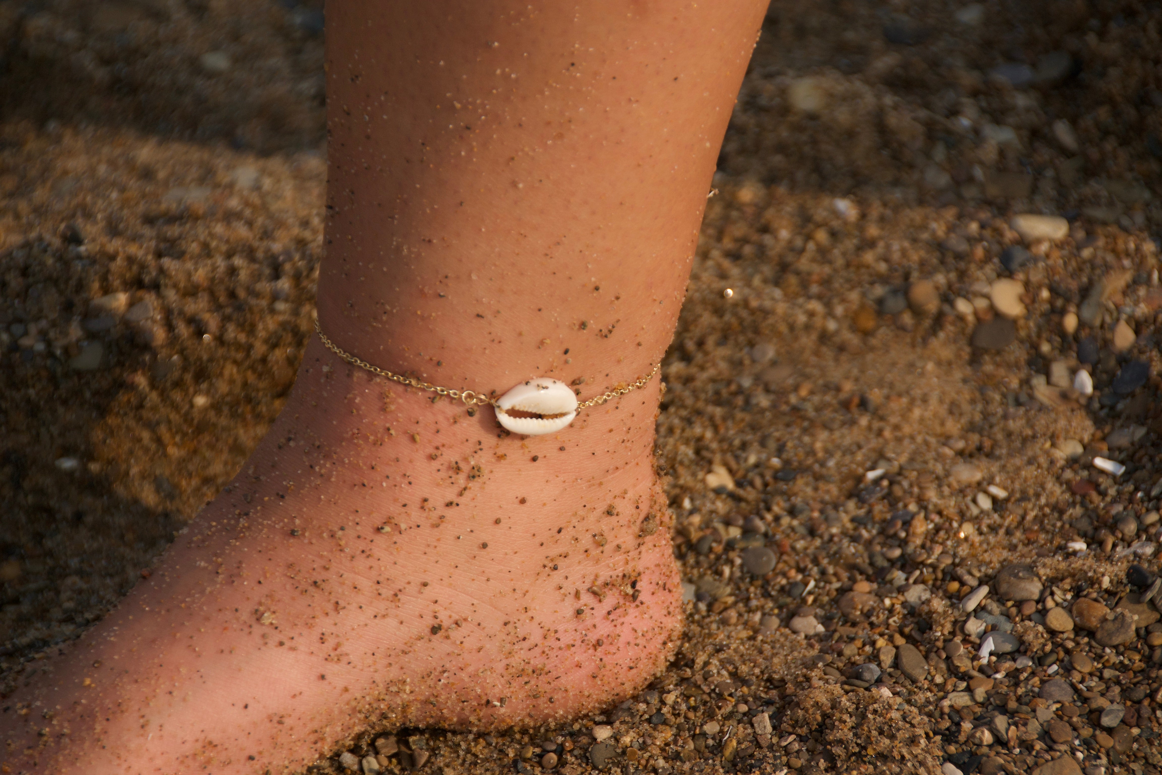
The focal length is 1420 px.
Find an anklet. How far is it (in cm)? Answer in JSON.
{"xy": [524, 397], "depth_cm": 32.9}
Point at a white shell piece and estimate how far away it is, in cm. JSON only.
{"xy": [538, 405], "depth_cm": 33.1}
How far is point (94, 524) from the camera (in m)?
0.403
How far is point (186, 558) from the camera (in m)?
0.354
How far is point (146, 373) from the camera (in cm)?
42.6
